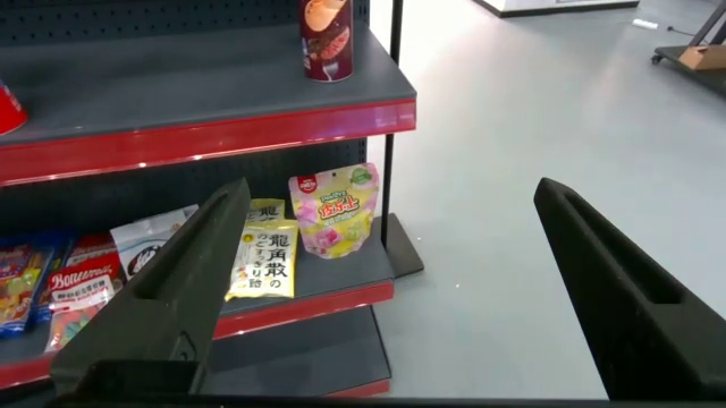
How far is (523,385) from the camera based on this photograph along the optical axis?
1.20 metres

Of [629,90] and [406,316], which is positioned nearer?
[406,316]

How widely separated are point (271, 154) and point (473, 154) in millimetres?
1439

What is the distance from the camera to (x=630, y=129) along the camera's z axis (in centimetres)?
227.1

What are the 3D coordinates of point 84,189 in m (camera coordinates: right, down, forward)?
(-0.598, -0.028, 0.803)

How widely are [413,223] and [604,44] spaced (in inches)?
107.38

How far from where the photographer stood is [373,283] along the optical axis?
0.80 m

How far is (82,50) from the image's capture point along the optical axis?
0.58 meters

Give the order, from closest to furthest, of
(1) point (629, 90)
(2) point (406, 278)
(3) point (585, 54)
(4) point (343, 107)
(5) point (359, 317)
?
(4) point (343, 107)
(5) point (359, 317)
(2) point (406, 278)
(1) point (629, 90)
(3) point (585, 54)

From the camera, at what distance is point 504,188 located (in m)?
1.86

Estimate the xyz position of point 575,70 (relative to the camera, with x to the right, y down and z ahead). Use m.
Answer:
(1.590, -0.981, 2.762)

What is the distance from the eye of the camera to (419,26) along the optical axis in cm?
324.5

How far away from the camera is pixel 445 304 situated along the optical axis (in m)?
1.39

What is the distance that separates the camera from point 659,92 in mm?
2590

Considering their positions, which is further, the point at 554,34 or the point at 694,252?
the point at 554,34

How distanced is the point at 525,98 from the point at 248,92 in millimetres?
2409

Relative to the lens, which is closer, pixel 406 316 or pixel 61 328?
pixel 61 328

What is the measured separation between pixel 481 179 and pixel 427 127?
49.4 cm

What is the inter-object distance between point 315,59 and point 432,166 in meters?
1.54

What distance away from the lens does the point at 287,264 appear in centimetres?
79.3

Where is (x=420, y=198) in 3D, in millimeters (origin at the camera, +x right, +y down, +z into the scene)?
(280, -19, 1787)

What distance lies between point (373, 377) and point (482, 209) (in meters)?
0.98

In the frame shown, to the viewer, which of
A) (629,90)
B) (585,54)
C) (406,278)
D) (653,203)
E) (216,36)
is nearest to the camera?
(216,36)
